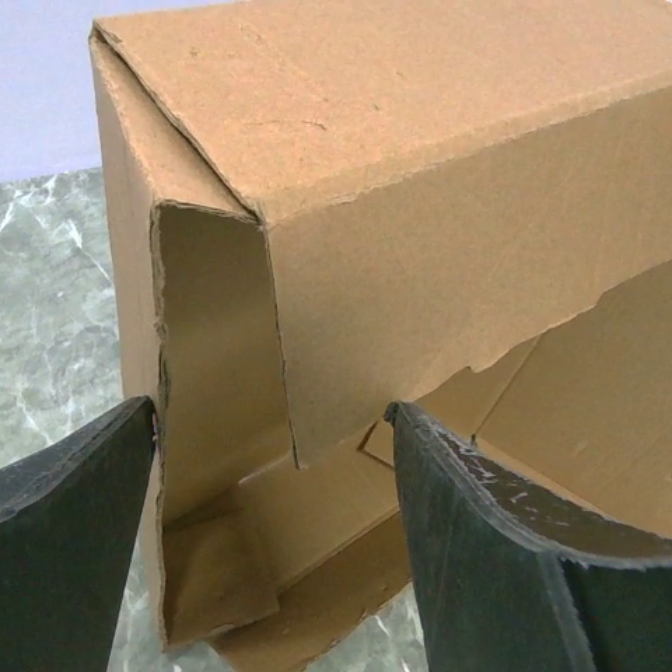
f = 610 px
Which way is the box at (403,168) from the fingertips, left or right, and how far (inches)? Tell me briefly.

1.1 inches to the right, roughly.

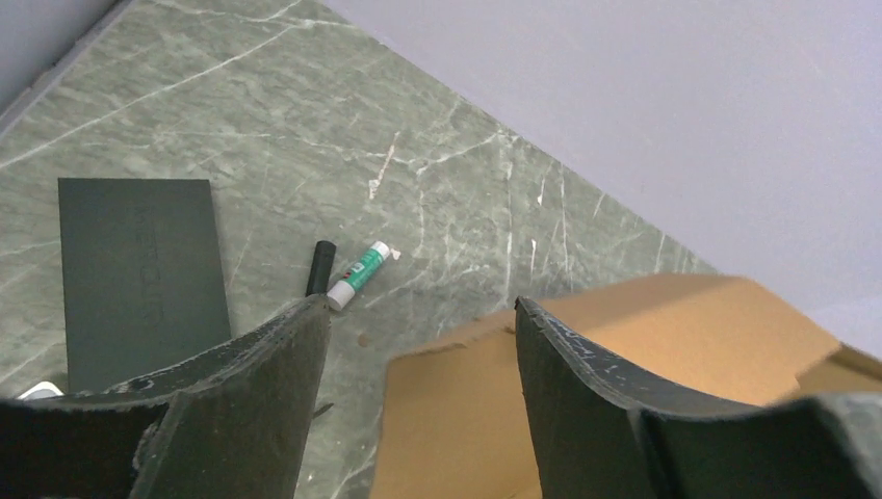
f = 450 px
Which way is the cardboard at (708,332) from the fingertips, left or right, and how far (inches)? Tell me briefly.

5.8 inches to the right, roughly.

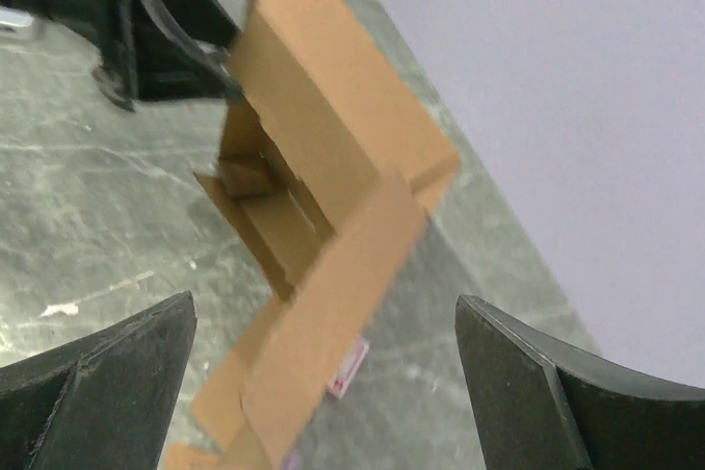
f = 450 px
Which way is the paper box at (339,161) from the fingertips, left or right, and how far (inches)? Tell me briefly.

0.1 inches to the right, roughly.

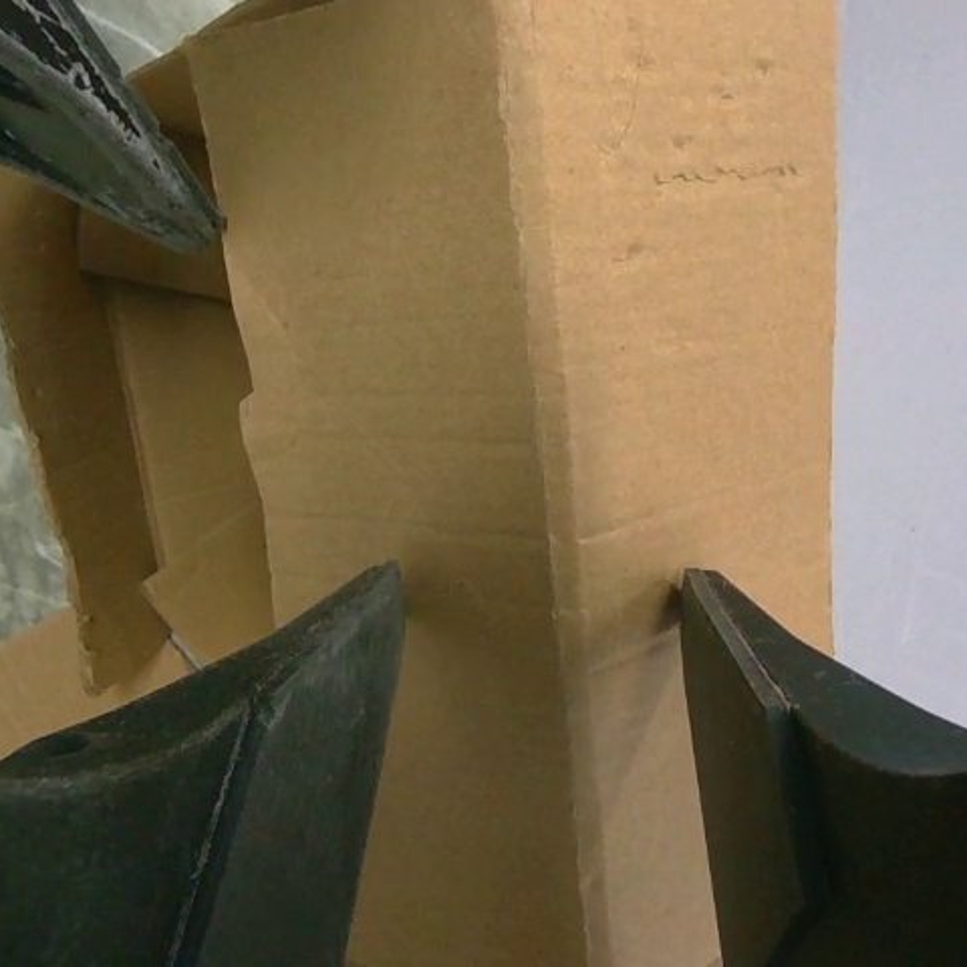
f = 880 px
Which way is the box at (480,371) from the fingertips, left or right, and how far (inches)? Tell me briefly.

0.3 inches to the left, roughly.

